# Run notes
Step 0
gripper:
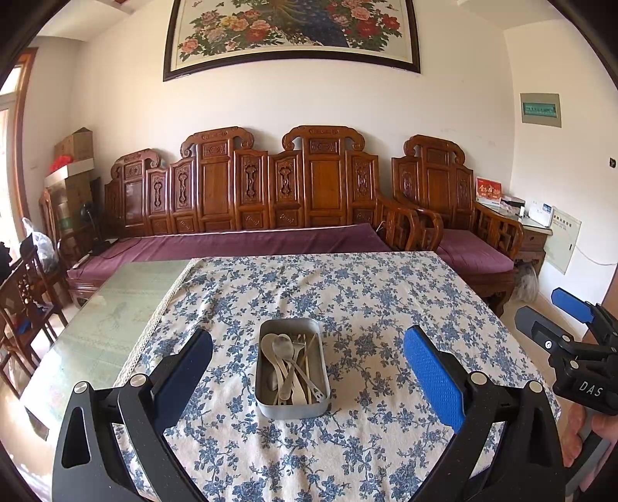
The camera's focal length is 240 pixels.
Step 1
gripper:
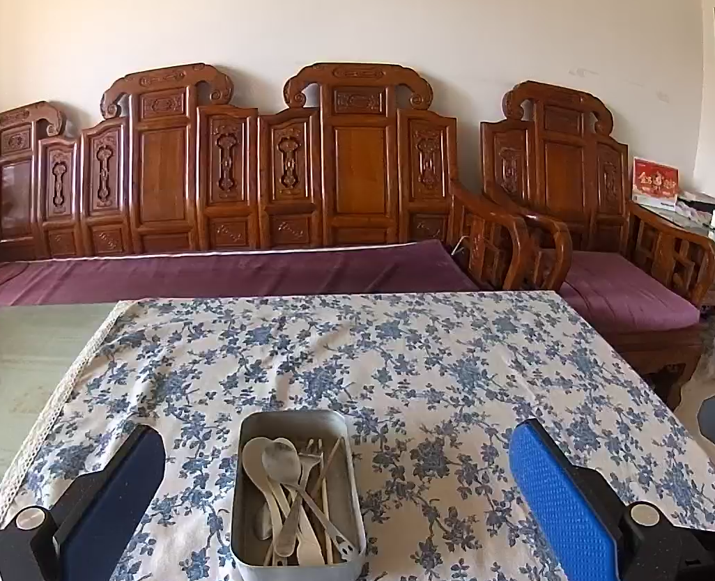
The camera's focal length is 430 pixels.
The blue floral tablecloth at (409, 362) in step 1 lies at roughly 0.68 meters from the camera.
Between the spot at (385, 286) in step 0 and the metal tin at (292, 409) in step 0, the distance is 0.48 meters.
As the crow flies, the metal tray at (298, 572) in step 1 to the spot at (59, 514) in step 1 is 0.31 meters.
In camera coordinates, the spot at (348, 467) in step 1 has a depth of 0.43 meters.
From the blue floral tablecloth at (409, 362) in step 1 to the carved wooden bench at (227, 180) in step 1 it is 1.04 meters.
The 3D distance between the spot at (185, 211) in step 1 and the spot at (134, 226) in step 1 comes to 0.21 meters.
